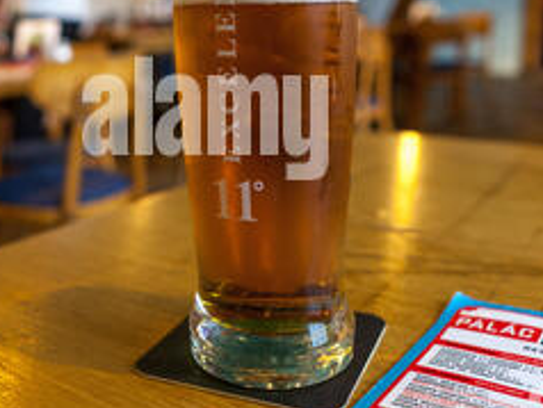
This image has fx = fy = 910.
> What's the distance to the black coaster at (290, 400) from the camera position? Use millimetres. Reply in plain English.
The black coaster at (290, 400) has a depth from the camera of 316mm.
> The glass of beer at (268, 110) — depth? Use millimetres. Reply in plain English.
The z-distance from the camera to the glass of beer at (268, 110) is 326mm.
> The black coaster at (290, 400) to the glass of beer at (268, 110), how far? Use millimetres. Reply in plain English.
The distance of the black coaster at (290, 400) from the glass of beer at (268, 110) is about 102mm.
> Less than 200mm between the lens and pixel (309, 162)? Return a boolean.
false
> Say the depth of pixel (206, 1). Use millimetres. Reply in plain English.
The photo places pixel (206, 1) at a depth of 327mm.
